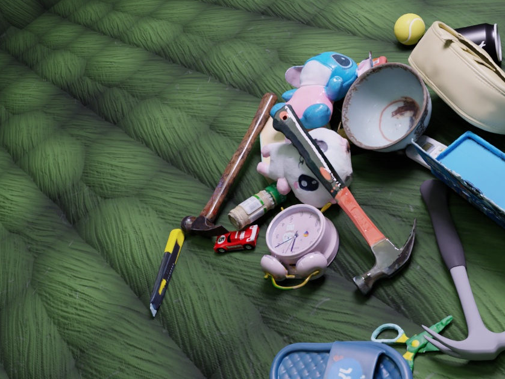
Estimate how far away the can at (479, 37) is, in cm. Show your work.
Edges: (456, 28), (501, 65)
True size: about 11.2 cm
Apparent size = sqrt((501 - 456)^2 + (65 - 28)^2) = 58 px
Focal length: about 550 px
Distance from the camera = focal length * true size / apparent size = 550 * 11.2 / 58 = 106.2 cm
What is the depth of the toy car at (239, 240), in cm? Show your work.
Edges: (213, 248), (257, 235)
True size: about 8.2 cm
Apparent size = sqrt((257 - 213)^2 + (248 - 235)^2) = 46 px
Distance from the camera = focal length * true size / apparent size = 550 * 8.2 / 46 = 98.0 cm
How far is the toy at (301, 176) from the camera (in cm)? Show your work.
Edges: (257, 167), (352, 167)
True size: about 16.8 cm
Apparent size = 352 - 257 = 95 px
Distance from the camera = focal length * true size / apparent size = 550 * 16.8 / 95 = 97.3 cm
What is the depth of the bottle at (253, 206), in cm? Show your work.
Edges: (231, 223), (278, 190)
True size: about 10.3 cm
Apparent size = sqrt((278 - 231)^2 + (223 - 190)^2) = 57 px
Distance from the camera = focal length * true size / apparent size = 550 * 10.3 / 57 = 99.4 cm
